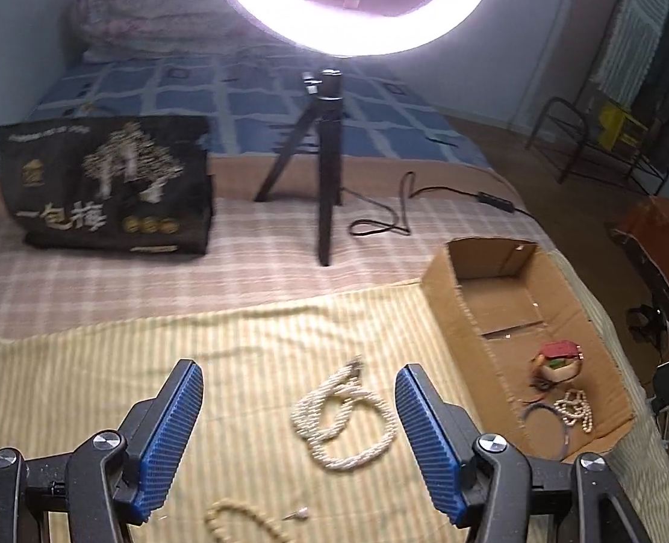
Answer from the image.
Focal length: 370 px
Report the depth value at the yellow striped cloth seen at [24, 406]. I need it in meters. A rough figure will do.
Its depth is about 0.21 meters.
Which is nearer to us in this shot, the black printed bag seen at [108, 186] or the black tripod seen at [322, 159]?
The black printed bag is closest.
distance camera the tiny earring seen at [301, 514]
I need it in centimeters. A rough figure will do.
The tiny earring seen at [301, 514] sits about 23 centimeters away.
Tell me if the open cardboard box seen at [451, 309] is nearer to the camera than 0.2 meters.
No.
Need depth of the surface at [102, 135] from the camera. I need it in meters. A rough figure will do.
Roughly 0.27 meters from the viewpoint.
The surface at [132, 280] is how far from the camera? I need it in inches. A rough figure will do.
It's roughly 13 inches from the lens.
